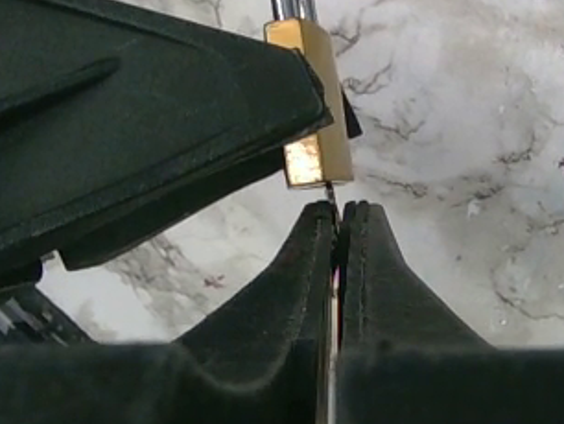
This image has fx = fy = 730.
the key at pixel (334, 220) z-depth (millimetres): 136
nearer the camera, point (43, 288) or point (131, 227): point (131, 227)
point (187, 255) camera distance (millimetres): 410
distance from point (43, 288) to point (187, 255) (millimetres): 128
Euclidean the key at pixel (334, 220)–point (174, 332) (millimetres): 294
measured distance point (70, 279) to point (131, 227) (millimetres): 312
farther target (point (70, 279), point (349, 382)): point (70, 279)
